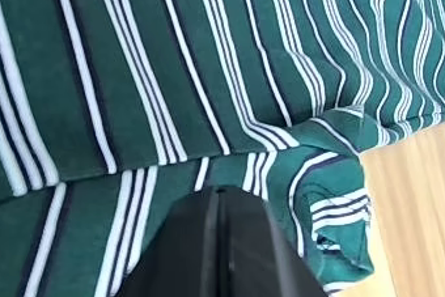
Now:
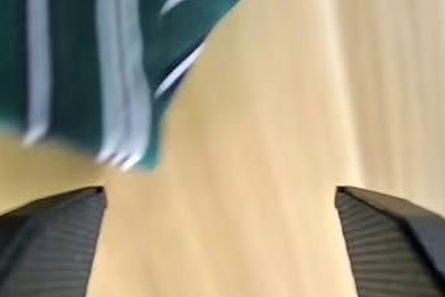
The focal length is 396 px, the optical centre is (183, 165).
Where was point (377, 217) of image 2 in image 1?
on the gripper
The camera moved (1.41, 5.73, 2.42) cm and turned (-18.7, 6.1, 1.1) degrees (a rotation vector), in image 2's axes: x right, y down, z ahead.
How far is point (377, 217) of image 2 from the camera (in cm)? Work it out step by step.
Match in image 1: it moves with the camera, so can't triangulate
Depth ≈ 8.0 cm
